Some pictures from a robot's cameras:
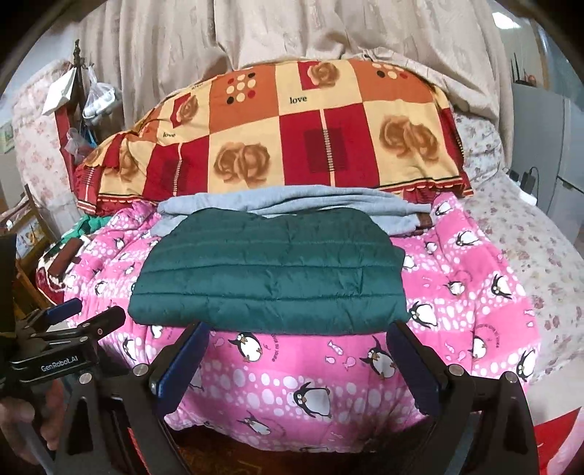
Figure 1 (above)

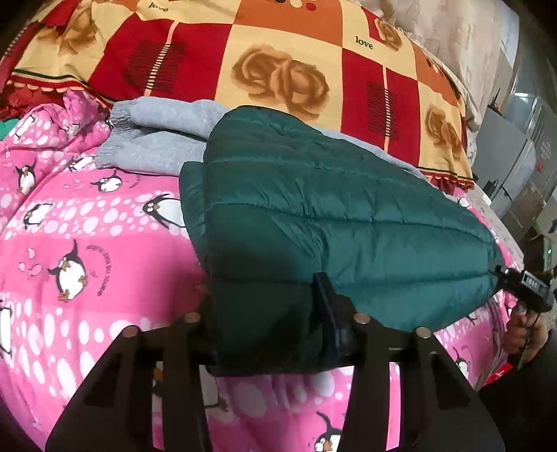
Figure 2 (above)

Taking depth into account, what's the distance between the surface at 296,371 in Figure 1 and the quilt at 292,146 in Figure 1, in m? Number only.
0.595
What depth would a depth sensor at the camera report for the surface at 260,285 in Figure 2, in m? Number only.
0.101
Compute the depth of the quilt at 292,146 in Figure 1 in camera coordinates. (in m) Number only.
0.617
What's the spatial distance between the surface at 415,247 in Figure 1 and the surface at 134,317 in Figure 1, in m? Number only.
0.594
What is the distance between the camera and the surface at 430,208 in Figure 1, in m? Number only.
0.487
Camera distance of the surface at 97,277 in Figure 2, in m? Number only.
0.112
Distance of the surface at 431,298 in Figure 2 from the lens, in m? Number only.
0.129
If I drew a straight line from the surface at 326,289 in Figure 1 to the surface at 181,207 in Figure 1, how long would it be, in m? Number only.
0.580
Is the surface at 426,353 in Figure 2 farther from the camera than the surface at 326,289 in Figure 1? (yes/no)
No.
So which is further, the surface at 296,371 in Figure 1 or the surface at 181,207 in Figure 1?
surface at 181,207 in Figure 1
